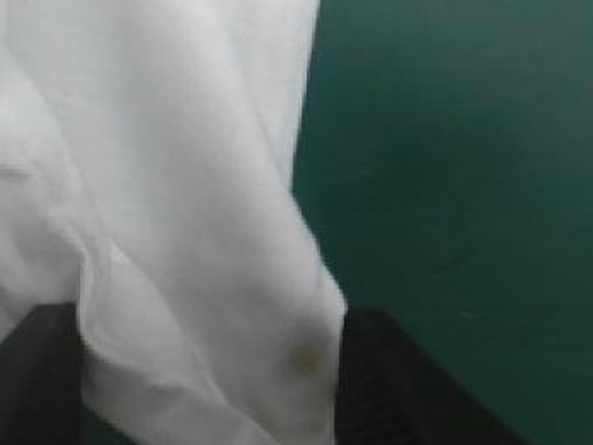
Q1. What is the distance between the camera and point (333, 357)? A rough figure will do. Tell me briefly.
A1. I'd say 134 mm.

Q2. Give me the range from the camera to point (285, 123). A rough figure will do. Tell me briefly.
A2. I'd say 132 mm.

Q3. From the camera, how far is point (207, 352)? A rough figure will do. Tell me briefly.
A3. Looks like 135 mm.

Q4. What is the depth value of point (425, 231)? A rough figure will do. Tell me briefly.
A4. The depth is 144 mm.

Q5. Say the depth of point (162, 135). A rough figure will do. Tell me briefly.
A5. 121 mm from the camera.

Q6. Straight-line distance, point (207, 352) to point (425, 231)? A rough figure will do. Tell me briefly.
A6. It comes to 41 mm.

Q7. Measure the straight-line distance from point (273, 113) to point (162, 135). A rough figure will do. Tell me briefly.
A7. roughly 19 mm

Q8. How much distance separates the camera from point (588, 101)? A rough figure will do. Tell me briefly.
A8. The camera is 137 mm from point (588, 101).

